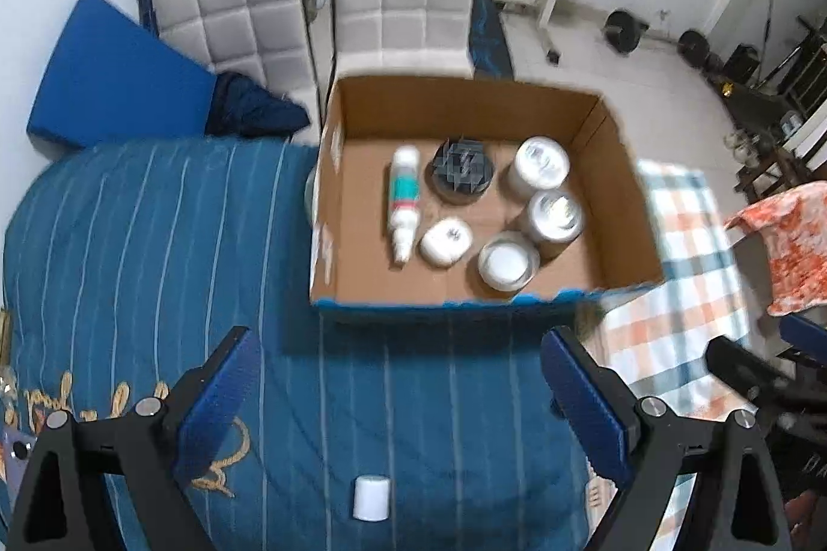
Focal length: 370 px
Operator: If you trim the photo inward from its right edge, which gets cut off first, the white-lidded jar or the small white cylinder located at (371, 499)?
Robot: the white-lidded jar
Operator: Would the NumPy slice img[:, :img.shape[1] // 2] include the white-lidded jar?
Robot: no
Operator: If a flash went off at the camera, which object would its light reach first, the small white cylinder located at (371, 499) or the white-lidded jar?
Robot: the small white cylinder
